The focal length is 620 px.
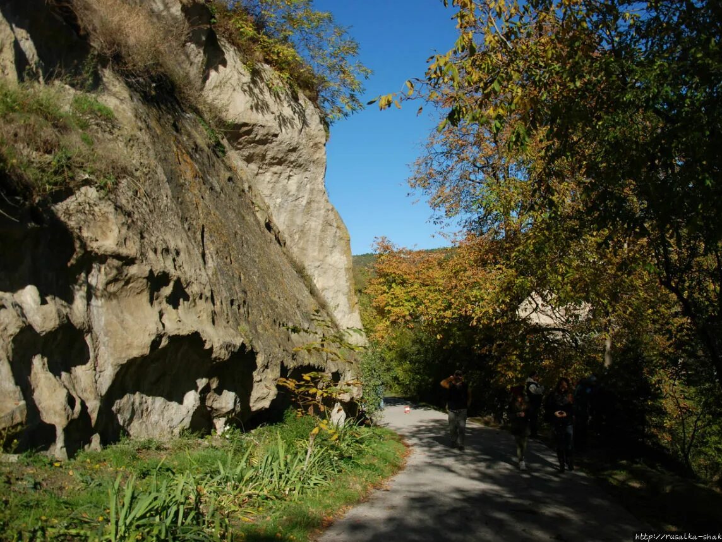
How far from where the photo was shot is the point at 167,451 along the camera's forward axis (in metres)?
7.46

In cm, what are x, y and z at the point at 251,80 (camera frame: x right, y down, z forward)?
(-271, -471, 1535)

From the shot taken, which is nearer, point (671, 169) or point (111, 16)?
point (671, 169)

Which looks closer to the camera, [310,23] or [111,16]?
[111,16]

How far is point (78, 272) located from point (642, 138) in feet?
25.1

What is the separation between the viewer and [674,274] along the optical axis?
10.3 metres

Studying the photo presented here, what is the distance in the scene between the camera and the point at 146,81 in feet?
33.7

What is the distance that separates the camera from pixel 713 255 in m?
11.2

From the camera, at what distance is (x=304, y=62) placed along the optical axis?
689 inches

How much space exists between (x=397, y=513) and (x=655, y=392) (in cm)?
1004

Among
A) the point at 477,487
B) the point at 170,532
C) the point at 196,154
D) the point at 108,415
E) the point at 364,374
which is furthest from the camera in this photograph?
the point at 364,374

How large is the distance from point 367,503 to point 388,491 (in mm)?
859

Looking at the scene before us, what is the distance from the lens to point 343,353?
14229mm

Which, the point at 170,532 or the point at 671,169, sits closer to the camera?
the point at 170,532

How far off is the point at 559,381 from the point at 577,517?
4.27m

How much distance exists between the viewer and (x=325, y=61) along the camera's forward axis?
58.4ft

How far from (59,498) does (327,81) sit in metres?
14.9

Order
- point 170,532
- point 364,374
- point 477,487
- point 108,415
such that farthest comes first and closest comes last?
point 364,374 → point 477,487 → point 108,415 → point 170,532

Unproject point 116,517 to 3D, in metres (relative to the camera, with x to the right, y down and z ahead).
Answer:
(-1.89, 1.91, 4.84)

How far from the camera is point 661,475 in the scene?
9673mm

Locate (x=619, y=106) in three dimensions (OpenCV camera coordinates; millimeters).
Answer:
(3408, -2166, 8097)

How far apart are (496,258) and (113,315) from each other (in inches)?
477

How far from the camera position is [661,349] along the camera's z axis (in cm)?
1500
